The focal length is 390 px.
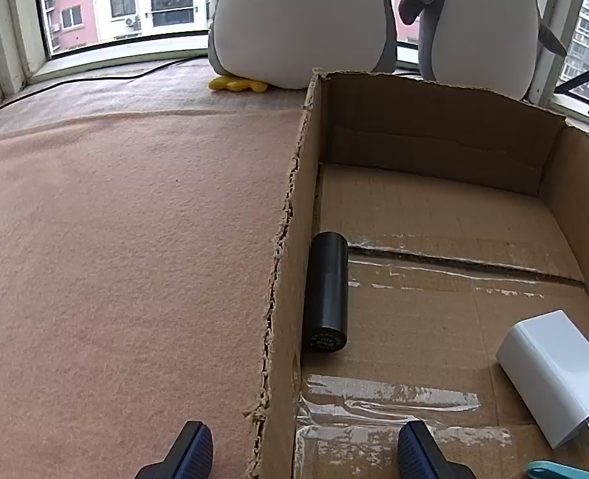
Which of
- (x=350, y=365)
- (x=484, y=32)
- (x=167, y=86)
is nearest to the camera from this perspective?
(x=350, y=365)

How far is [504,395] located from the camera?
0.140 m

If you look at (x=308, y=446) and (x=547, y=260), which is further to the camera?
(x=547, y=260)

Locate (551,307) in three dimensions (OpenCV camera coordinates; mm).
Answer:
(135, 30, 172)

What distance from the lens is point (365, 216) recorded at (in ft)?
0.734

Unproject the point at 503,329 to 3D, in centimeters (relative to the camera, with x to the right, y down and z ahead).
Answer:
(10.1, 4.0, 16.6)

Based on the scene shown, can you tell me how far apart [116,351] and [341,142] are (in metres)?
0.182

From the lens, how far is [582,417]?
0.337 feet

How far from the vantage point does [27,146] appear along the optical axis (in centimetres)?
31.4

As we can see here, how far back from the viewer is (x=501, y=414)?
0.437 ft

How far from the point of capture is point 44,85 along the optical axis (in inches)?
18.16

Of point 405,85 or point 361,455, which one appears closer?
point 361,455

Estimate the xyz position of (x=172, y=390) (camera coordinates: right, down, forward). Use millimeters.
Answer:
(-49, 58, 140)

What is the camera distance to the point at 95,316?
16.7 cm

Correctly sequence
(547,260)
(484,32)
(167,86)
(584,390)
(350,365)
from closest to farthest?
(584,390) < (350,365) < (547,260) < (484,32) < (167,86)

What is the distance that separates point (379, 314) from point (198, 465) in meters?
0.108

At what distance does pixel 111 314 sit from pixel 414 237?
0.163 metres

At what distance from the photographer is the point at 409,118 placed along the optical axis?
9.08 inches

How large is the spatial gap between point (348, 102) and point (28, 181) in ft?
0.818

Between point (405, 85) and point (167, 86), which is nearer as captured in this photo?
point (405, 85)

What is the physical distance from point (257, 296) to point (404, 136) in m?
0.143

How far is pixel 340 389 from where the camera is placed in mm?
148

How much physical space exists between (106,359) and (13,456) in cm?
6.2
